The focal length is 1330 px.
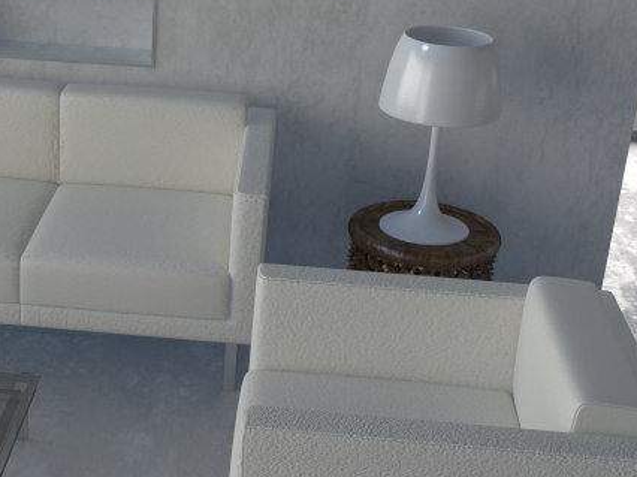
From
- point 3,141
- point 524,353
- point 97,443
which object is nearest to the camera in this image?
point 524,353

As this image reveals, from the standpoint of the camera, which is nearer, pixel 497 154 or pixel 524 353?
pixel 524 353

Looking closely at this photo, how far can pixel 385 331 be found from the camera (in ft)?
9.91

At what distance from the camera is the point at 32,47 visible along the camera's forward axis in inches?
169

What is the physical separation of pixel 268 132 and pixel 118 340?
30.1 inches

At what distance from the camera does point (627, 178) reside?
5.69 meters

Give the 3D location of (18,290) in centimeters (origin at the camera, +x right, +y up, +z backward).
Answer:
(-82, -14, -356)

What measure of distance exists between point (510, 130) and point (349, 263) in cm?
70

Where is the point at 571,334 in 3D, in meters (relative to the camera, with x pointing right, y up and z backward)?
(0.49, -0.19, -2.68)

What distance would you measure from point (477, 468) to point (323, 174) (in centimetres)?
204

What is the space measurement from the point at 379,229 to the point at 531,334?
1204 millimetres

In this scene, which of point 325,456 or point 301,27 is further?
point 301,27

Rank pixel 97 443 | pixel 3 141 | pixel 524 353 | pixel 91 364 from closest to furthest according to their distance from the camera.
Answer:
pixel 524 353 < pixel 97 443 < pixel 91 364 < pixel 3 141

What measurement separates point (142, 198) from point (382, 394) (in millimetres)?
1294

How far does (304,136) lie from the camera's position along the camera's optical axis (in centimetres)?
427

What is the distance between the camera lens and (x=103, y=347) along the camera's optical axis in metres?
3.87

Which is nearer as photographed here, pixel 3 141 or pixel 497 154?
pixel 3 141

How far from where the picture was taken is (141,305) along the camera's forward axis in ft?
11.7

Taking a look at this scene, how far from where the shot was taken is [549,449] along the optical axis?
7.84ft

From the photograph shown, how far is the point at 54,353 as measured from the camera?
3.80 metres

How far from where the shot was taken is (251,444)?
2376 millimetres

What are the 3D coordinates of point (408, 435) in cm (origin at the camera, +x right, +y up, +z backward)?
(16, -35, -238)

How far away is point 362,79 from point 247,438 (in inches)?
80.2
